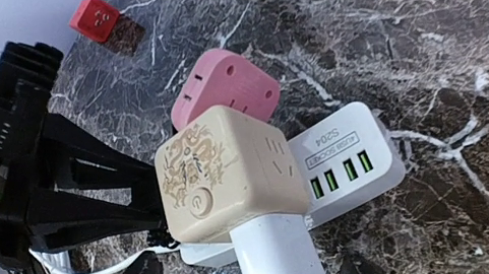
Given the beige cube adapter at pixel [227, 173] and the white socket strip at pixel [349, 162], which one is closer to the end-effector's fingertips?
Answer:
The beige cube adapter.
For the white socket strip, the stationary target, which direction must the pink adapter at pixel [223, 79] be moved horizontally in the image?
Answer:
Right.
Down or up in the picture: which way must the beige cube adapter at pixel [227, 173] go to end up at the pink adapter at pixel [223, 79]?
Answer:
Up.
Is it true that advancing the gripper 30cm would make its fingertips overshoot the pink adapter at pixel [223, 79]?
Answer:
Yes.
